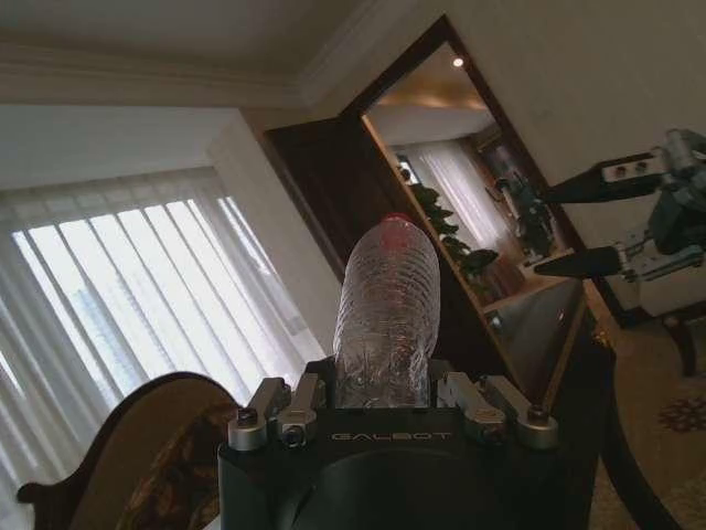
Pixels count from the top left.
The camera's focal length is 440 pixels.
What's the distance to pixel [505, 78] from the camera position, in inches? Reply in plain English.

Pixel [505, 78] appears at a camera distance of 95 inches.

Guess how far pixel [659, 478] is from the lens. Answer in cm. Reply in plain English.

The camera sees pixel [659, 478] at a depth of 136 centimetres.

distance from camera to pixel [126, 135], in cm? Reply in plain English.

In camera coordinates, pixel [126, 135] has a depth of 223 centimetres.

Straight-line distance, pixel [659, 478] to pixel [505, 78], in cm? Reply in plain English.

The actual distance between pixel [659, 478] and pixel [505, 78] is close to 202 centimetres.

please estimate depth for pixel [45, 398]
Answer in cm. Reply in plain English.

Pixel [45, 398] has a depth from the camera of 207 centimetres.

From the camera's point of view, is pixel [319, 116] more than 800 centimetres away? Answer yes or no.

No.

